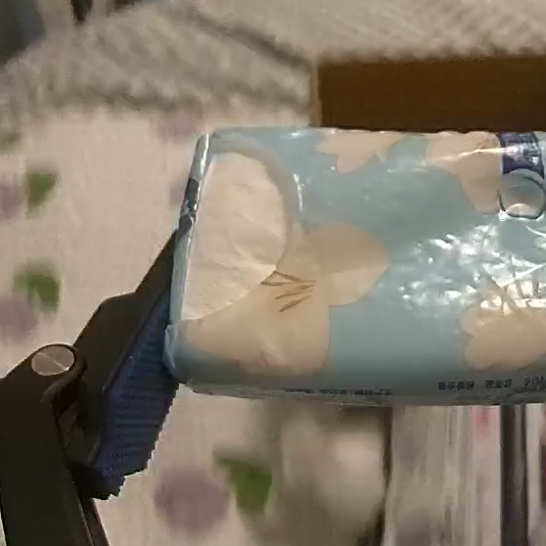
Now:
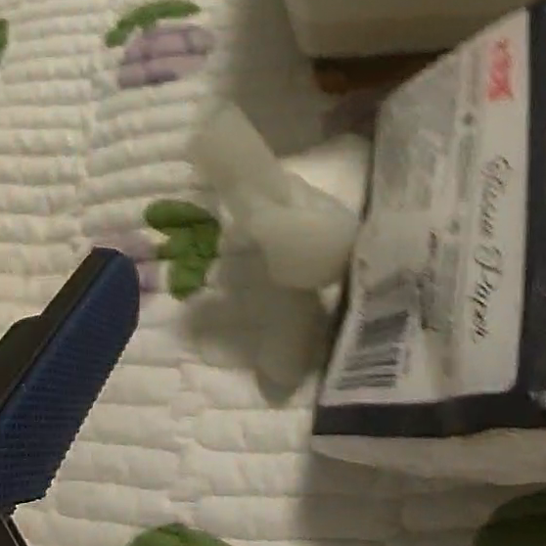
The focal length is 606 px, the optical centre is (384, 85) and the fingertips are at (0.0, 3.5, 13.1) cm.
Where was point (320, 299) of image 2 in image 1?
[352, 523]
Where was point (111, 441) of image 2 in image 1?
out of view
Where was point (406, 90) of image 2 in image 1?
[416, 413]
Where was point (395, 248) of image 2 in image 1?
[423, 506]
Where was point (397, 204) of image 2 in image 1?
[421, 481]
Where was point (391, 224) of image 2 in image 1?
[418, 492]
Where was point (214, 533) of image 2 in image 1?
out of view
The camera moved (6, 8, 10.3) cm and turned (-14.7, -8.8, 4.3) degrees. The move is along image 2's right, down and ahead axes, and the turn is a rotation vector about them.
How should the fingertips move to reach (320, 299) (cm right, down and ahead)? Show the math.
Match in image 1: (352, 523)
Lens distortion: significant, but it mostly cancels in the depth
Without the rotation = (352, 523) rotated by (14.7, 8.8, -4.3) degrees = (467, 319)
Disparity in x = 467 − 320 = 147 px
Pixels from centre = 467 − 384 = 83 px
Depth = (focal length × move right − pixels from centre × move ahead) / disparity = (606 × 6 − 83 × 10.3) / 147 = (3636 − 854.9) / 147 = 2781.1 / 147 = 18.9 cm
Right of the camera ≈ -2.1 cm
Down from the camera ≈ 7.0 cm
Offset = (right, down, depth) − fingertips = (-2.1, 7.0, 18.9) − (0.0, 3.5, 13.1) = (-2.1, 3.5, 5.8) cm
Between the fingers? no
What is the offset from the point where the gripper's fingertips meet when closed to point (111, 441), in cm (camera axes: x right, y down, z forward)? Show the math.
Match in image 1: out of view, so can't triangulate
Estimated depth ≈ 16.6 cm
Right of the camera ≈ -9.4 cm
Down from the camera ≈ 12.2 cm
Offset = (right, down, depth) − fingertips = (-9.4, 12.2, 16.6) − (0.0, 3.5, 13.1) = (-9.4, 8.7, 3.5) cm
Between the fingers? no
